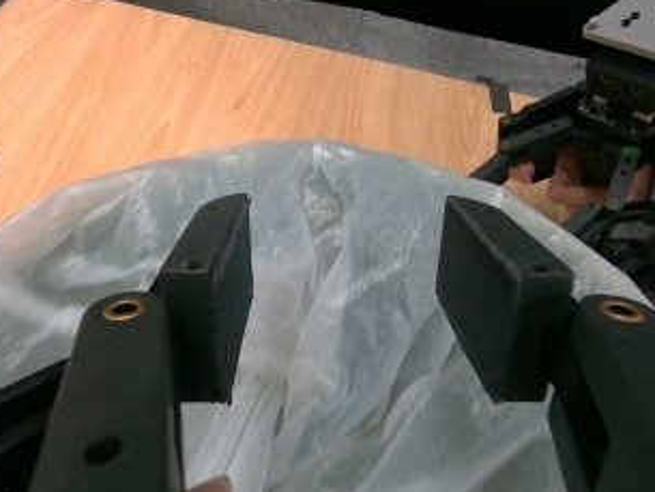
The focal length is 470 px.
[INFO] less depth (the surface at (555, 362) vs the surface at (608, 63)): surface at (555, 362)
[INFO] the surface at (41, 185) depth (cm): 36.6
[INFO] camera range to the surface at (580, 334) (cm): 7.4
